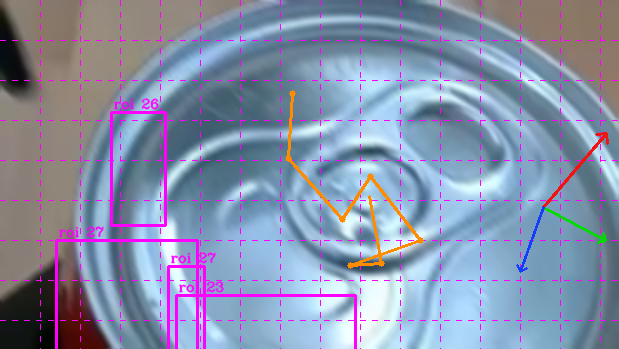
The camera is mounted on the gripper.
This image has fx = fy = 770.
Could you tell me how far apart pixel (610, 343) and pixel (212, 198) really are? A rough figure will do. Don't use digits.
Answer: Four centimetres
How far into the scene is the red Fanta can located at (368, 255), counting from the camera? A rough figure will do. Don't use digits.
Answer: Seven centimetres
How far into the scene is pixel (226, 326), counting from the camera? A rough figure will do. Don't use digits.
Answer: Seven centimetres
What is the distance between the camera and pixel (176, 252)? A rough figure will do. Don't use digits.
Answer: Seven centimetres
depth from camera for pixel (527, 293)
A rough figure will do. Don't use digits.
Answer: Seven centimetres
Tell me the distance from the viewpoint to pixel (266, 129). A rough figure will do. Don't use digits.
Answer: Eight centimetres
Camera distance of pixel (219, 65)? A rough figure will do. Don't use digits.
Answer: Eight centimetres
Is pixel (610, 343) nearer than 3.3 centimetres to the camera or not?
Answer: No
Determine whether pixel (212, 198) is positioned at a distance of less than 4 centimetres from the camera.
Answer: No
